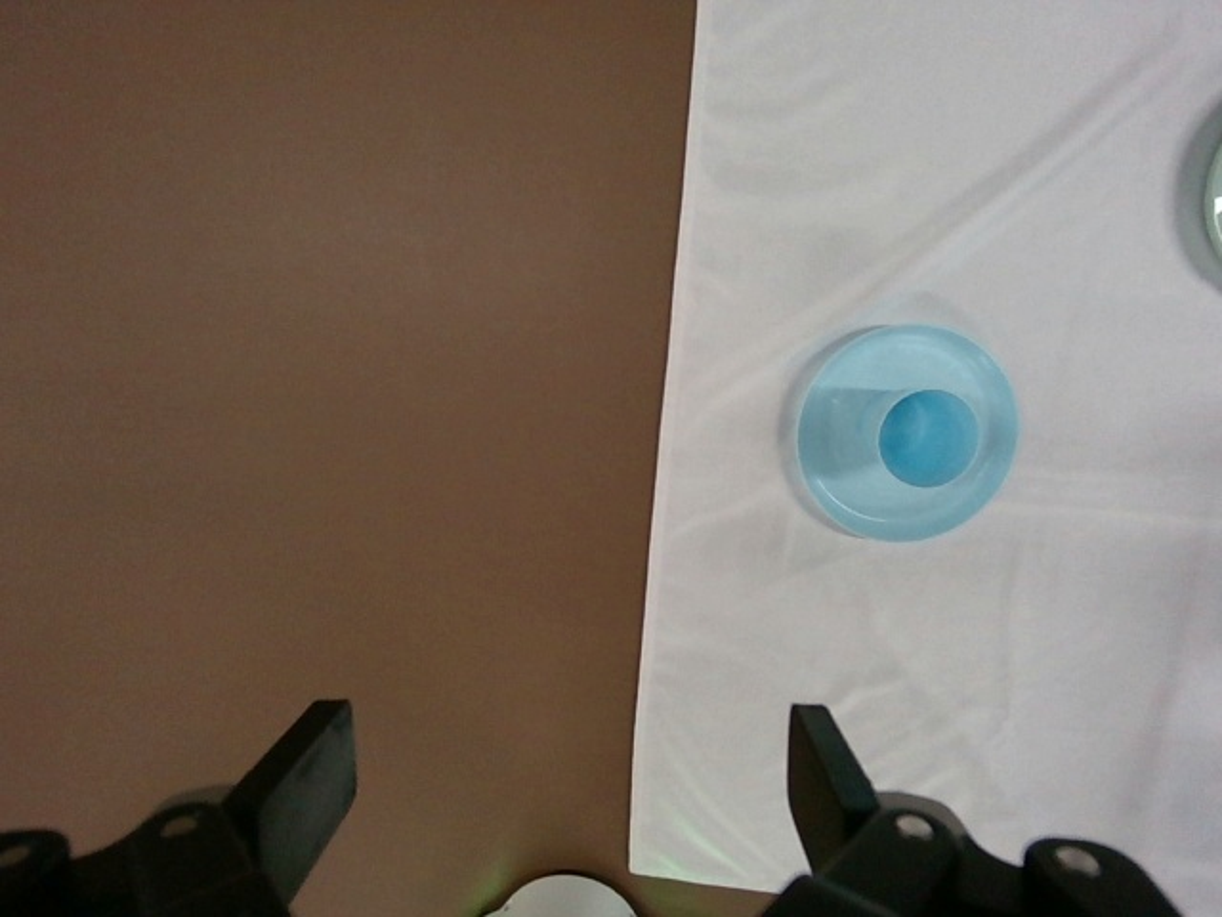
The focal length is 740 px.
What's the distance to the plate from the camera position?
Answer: 63.5cm
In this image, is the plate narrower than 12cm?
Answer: no
